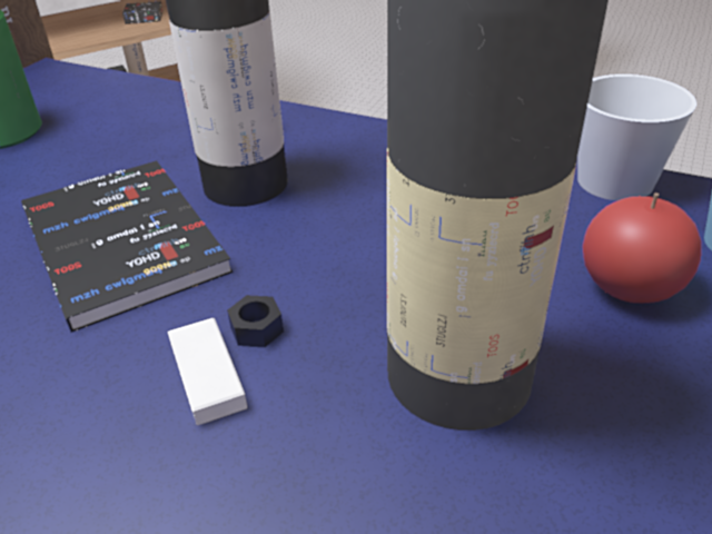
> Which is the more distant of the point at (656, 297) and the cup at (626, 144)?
The cup at (626, 144), by depth.
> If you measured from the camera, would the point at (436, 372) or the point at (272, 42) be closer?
the point at (436, 372)
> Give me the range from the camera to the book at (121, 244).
It's 20.1 inches away.
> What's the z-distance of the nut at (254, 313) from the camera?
The nut at (254, 313) sits about 17.9 inches away.
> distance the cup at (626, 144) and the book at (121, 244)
My estimate is 15.5 inches.
